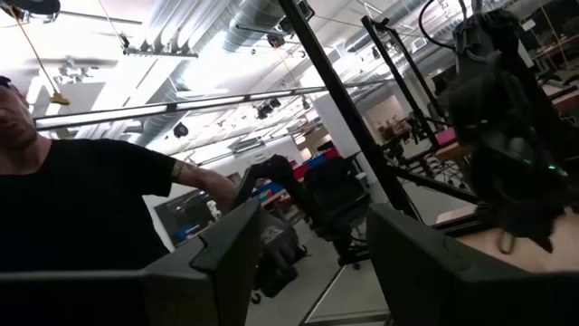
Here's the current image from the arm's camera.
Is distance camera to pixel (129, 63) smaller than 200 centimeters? No
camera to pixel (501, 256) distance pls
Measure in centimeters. ~55.9 centimeters
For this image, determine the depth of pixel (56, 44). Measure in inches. ~100.6 inches
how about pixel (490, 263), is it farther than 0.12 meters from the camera No
